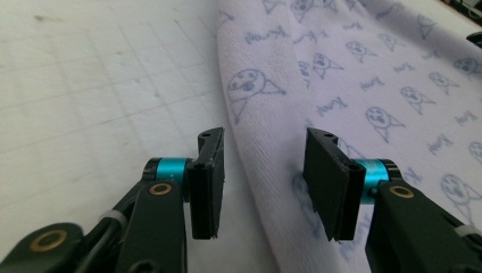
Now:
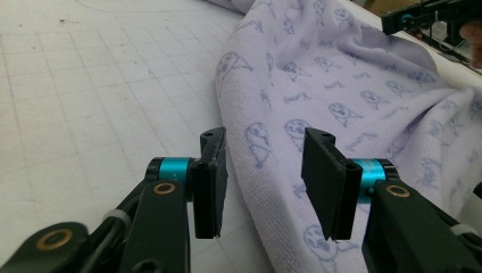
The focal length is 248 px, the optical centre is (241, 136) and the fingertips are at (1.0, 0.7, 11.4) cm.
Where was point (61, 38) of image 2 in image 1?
[39, 46]
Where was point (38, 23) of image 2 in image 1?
[8, 24]
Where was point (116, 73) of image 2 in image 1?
[112, 100]
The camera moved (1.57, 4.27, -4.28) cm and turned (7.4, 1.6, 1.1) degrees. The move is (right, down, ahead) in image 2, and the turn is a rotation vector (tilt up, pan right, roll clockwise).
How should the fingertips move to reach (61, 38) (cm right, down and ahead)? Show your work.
In image 1: (39, 46)
Lens distortion: small
Without the rotation = (39, 46) rotated by (-7.4, -1.6, -1.1) degrees = (34, 83)
Parallax in y = 83 - 38 = 45 px
Pixels from centre = 83 - 136 = -53 px
Depth = (focal length * move down - pixels from centre * move ahead) / parallax = (248 * 4.27 - (-53) * (-4.28)) / 45 = (1058.96 - 226.84) / 45 = 832.12 / 45 = 18.5 cm
Right of the camera: about -13.6 cm
Down from the camera: about -7.4 cm
From the fingertips = (right, down, depth) - fingertips = (-13.6, -7.4, 18.5) - (1.0, 0.7, 11.4) = (-14.6, -8.1, 7.1) cm
Would the fingertips close on that exact spot? no
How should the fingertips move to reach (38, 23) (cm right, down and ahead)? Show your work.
In image 1: (8, 24)
Lens distortion: small
Without the rotation = (8, 24) rotated by (-7.4, -1.6, -1.1) degrees = (4, 63)
Parallax in y = 63 - 23 = 40 px
Pixels from centre = 63 - 136 = -73 px
Depth = (focal length * move down - pixels from centre * move ahead) / parallax = (248 * 4.27 - (-73) * (-4.28)) / 40 = (1058.96 - 312.44) / 40 = 746.52 / 40 = 18.7 cm
Right of the camera: about -15.5 cm
Down from the camera: about -8.6 cm
From the fingertips = (right, down, depth) - fingertips = (-15.5, -8.6, 18.7) - (1.0, 0.7, 11.4) = (-16.5, -9.3, 7.3) cm
Would the fingertips close on that exact spot? no
